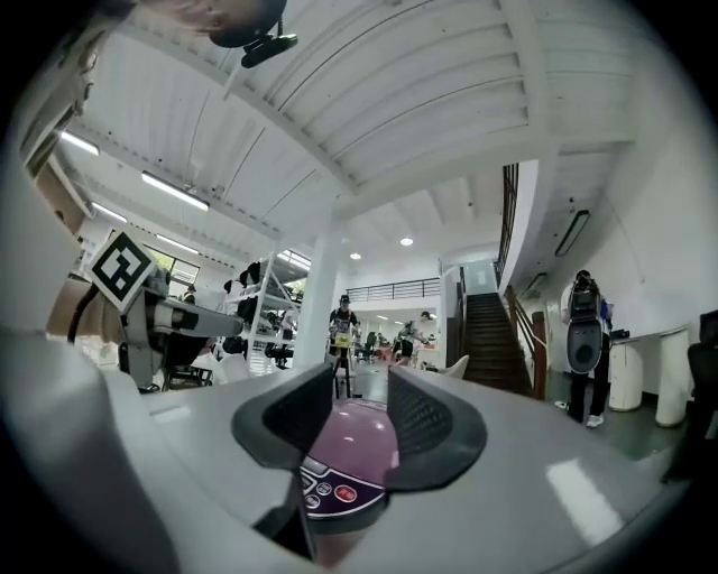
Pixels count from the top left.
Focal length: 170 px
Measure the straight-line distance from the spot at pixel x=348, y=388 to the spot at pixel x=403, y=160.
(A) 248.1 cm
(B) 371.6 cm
(A)
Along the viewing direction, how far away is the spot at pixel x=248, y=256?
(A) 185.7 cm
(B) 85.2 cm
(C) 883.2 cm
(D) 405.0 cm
(D)
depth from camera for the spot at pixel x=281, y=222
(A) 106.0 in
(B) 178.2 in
(A)
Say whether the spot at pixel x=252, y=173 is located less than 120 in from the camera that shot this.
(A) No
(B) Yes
(B)
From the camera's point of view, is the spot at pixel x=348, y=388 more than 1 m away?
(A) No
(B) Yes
(B)
